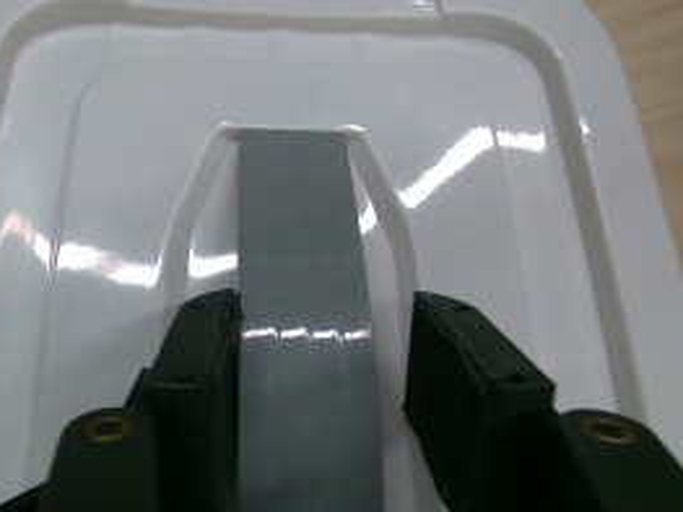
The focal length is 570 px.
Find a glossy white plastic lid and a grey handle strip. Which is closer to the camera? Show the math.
Glossy white plastic lid: at (58, 230), depth ≈ 13.2 cm
Grey handle strip: at (310, 505), depth ≈ 8.4 cm
Depths: 8.4 < 13.2
Closer: grey handle strip
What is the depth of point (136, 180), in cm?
13.7
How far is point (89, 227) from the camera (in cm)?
13.3
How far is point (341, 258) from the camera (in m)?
0.119
